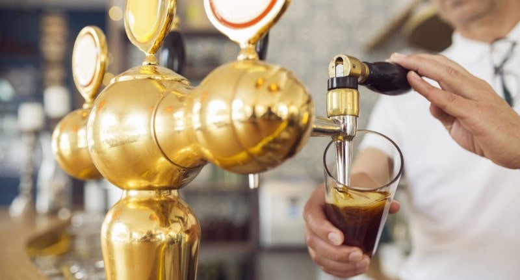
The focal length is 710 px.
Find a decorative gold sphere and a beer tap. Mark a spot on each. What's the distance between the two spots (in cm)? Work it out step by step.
Decorative gold sphere: pixel (143, 131), depth ≈ 72.8 cm
Beer tap: pixel (350, 101), depth ≈ 79.5 cm
Offset across the image ≈ 22.4 cm
Depth offset = 79.5 - 72.8 = 6.7 cm
Total distance = √(offset across the image² + depth offset²) = √(22.4² + 6.7²) = 23.4 cm
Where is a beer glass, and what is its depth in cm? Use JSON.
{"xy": [362, 188], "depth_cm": 85.4}
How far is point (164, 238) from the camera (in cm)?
75.2
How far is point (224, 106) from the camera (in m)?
0.64
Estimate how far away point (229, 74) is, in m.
0.66
